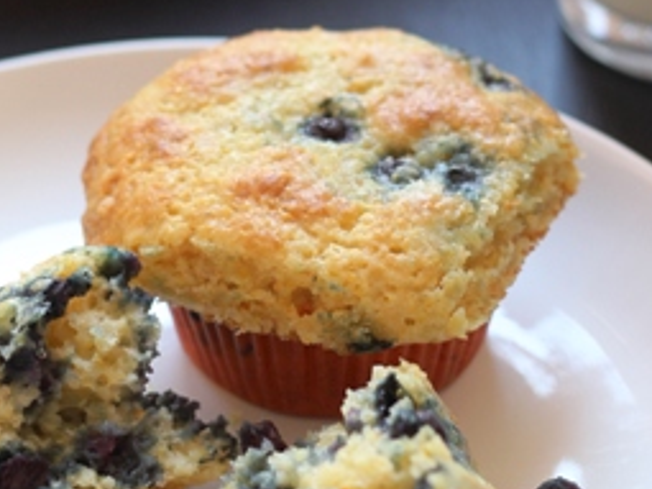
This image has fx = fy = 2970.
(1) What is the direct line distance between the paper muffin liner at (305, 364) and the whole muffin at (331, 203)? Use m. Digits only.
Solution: 0.028
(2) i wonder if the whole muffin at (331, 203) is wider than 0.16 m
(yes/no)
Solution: no
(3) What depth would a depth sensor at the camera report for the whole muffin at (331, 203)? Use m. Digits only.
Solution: 0.497
